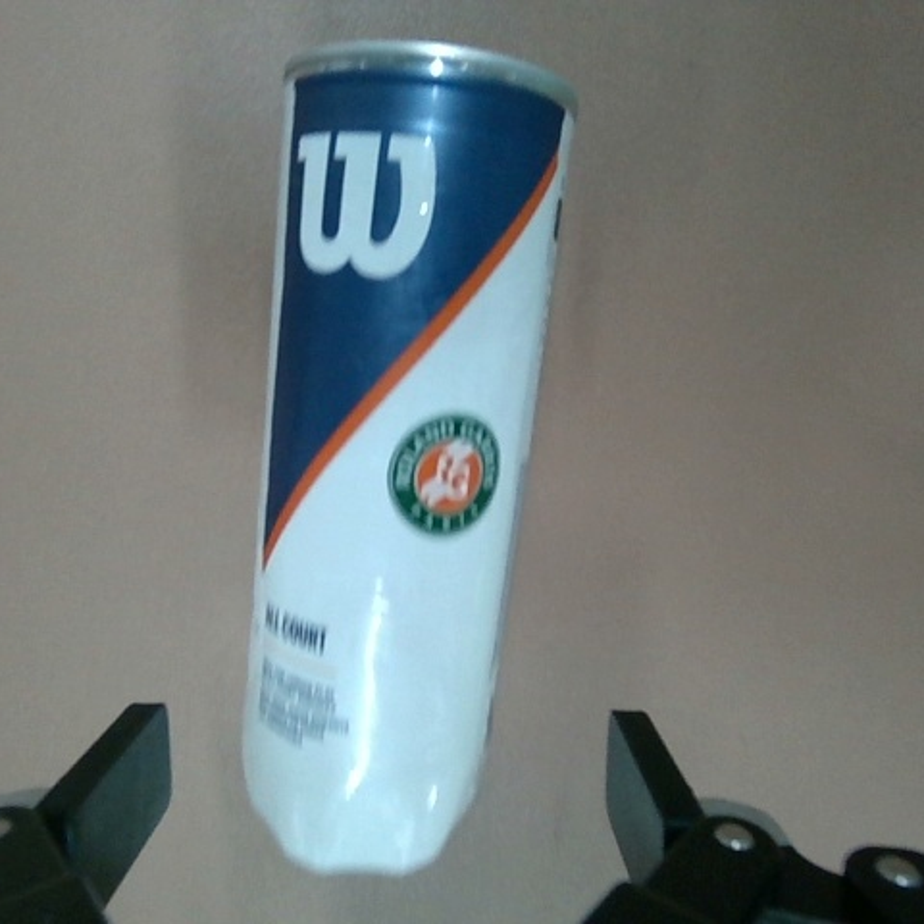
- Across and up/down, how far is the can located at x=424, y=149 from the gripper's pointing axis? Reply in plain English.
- Aligning the claw with the can located at x=424, y=149 in the end effector's frame takes 0.3 inches right and 5.2 inches up.
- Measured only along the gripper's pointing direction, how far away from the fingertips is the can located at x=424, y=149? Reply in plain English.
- The remaining forward travel before the fingers are even with the can located at x=424, y=149 is 0.3 inches.
